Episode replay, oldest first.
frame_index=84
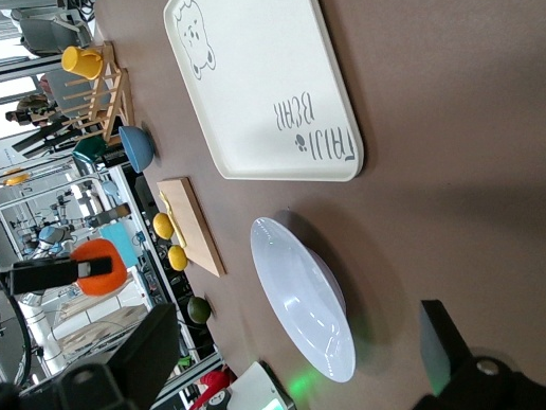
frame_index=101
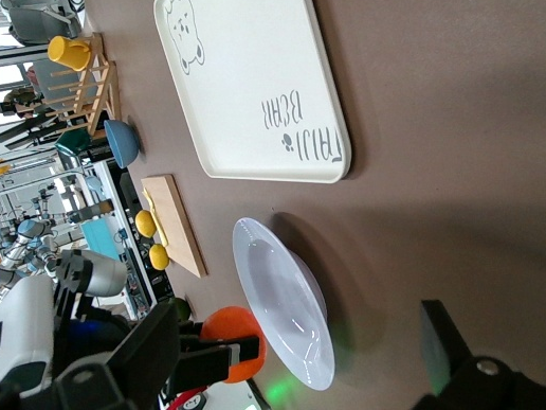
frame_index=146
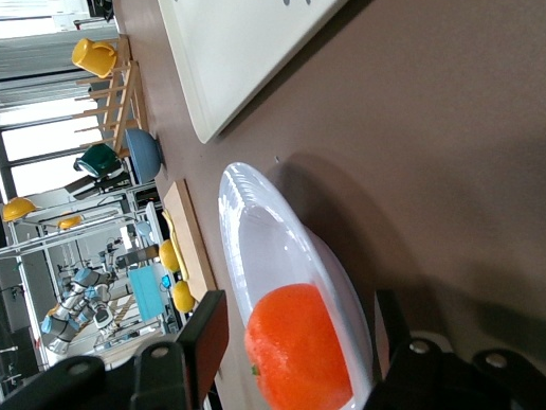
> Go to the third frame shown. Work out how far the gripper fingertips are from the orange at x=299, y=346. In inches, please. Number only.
2.4
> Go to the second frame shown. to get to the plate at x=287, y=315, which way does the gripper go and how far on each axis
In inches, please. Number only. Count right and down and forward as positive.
[-1.5, +7.5, +14.1]
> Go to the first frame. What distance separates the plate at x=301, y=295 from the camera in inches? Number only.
22.0
